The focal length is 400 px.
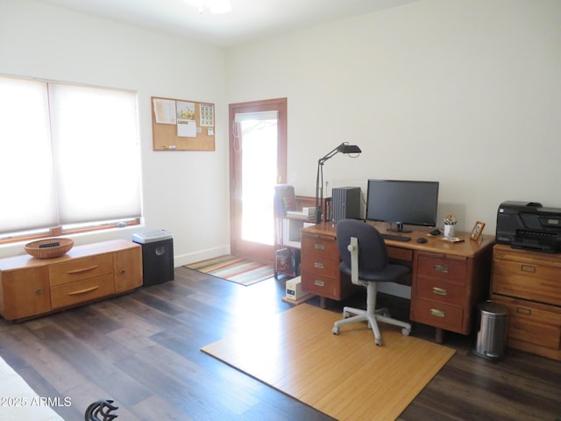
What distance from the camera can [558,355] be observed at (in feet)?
8.76

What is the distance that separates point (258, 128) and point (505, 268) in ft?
10.4

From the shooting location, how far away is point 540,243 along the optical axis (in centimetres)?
270

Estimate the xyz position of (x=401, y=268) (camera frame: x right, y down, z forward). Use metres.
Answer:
(0.91, 0.44, 3.00)

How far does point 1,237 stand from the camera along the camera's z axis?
11.5 feet

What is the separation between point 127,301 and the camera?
3777 mm

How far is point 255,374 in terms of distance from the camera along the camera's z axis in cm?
252

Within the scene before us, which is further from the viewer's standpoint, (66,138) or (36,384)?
(66,138)

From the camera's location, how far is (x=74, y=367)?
2592 mm

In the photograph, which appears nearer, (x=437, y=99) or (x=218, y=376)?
(x=218, y=376)

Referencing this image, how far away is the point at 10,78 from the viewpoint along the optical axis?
3438 millimetres

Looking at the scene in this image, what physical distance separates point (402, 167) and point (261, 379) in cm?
228

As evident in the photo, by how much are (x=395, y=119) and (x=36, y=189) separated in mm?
3392

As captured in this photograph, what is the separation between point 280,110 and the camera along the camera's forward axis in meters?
4.63

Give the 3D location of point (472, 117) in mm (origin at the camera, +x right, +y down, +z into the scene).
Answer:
(1593, -769, 3287)

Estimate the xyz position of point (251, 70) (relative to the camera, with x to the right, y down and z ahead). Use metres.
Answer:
(-0.36, -1.72, 4.85)

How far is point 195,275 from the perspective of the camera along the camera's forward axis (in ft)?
14.9

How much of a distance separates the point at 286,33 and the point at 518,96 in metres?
2.51

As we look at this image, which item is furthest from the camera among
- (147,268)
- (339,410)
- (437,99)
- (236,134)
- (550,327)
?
(236,134)

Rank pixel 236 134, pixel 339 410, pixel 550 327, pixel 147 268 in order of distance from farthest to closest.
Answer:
pixel 236 134
pixel 147 268
pixel 550 327
pixel 339 410

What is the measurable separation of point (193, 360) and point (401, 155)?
2509mm

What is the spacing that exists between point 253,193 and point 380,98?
2.04 metres

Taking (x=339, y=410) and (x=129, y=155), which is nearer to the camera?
(x=339, y=410)
